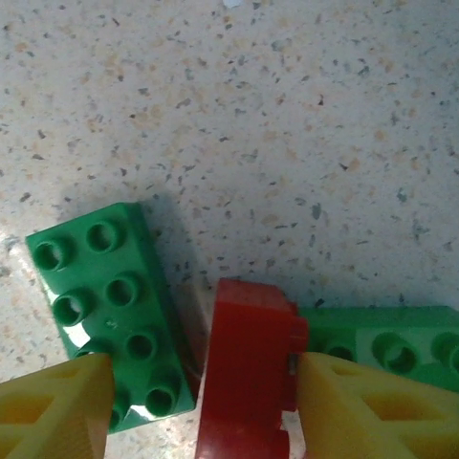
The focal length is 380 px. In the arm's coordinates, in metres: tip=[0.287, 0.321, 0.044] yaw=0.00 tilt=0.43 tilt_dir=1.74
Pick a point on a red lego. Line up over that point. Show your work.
Red lego: at (257, 327)
Where the gripper would land: (203, 372)
Gap right in the picture ≈ 0.013 m
Gap up in the picture ≈ 0.011 m
Picture right, in the arm's axes = (cos(yaw), sin(yaw)) = (cos(0.00), sin(0.00)) = (1.000, 0.000)
Picture up, in the arm's axes = (-sin(yaw), cos(yaw)) = (0.000, 1.000)
Move = gap right * picture right + gap up * picture up = 0.013 * (1.000, 0.000) + 0.011 * (0.000, 1.000) = (0.013, 0.011) m
Goal = tip + move = (0.287, 0.321) + (0.013, 0.011) = (0.300, 0.332) m
Length of the move = sqrt(0.013^2 + 0.011^2) = 0.017 m
Lined up to begin with (within 0.02 m)? 0.017 < 0.02, so yes
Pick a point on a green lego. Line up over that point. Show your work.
Green lego: at (96, 260)
Where the gripper would land: (203, 372)
Gap right in the picture ≈ -0.032 m
Gap up in the picture ≈ 0.026 m
Picture right, in the arm's axes = (cos(yaw), sin(yaw)) = (cos(0.00), sin(0.00)) = (1.000, 0.000)
Picture up, in the arm's axes = (-sin(yaw), cos(yaw)) = (0.000, 1.000)
Move = gap right * picture right + gap up * picture up = -0.032 * (1.000, 0.000) + 0.026 * (0.000, 1.000) = (-0.032, 0.026) m
Goal = tip + move = (0.287, 0.321) + (-0.032, 0.026) = (0.255, 0.347) m
Length of the move = sqrt((-0.032)^2 + 0.026^2) = 0.041 m
Lined up to begin with (within 0.02 m)? 0.041 >= 0.02, so no
